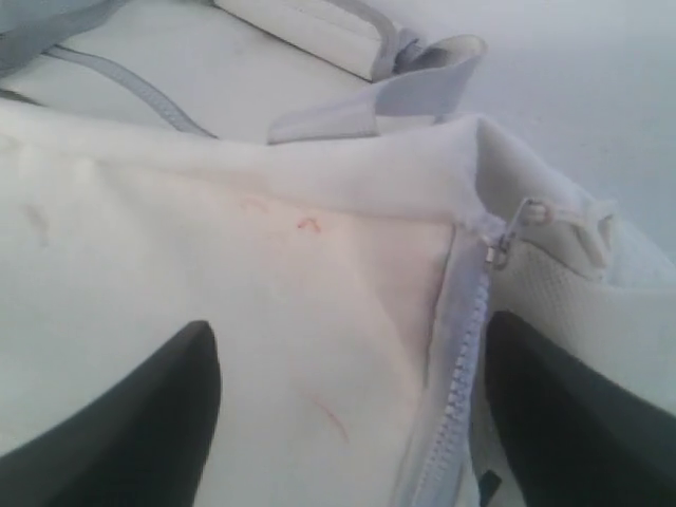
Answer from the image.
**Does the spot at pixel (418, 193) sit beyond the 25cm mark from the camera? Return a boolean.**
false

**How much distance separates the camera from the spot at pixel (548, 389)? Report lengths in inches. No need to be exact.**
3in

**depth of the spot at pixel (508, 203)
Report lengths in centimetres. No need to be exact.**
16cm

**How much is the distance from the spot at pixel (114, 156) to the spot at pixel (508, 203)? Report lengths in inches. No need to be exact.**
5in

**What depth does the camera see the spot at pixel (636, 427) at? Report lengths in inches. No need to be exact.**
3in

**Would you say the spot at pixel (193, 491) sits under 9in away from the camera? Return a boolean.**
true

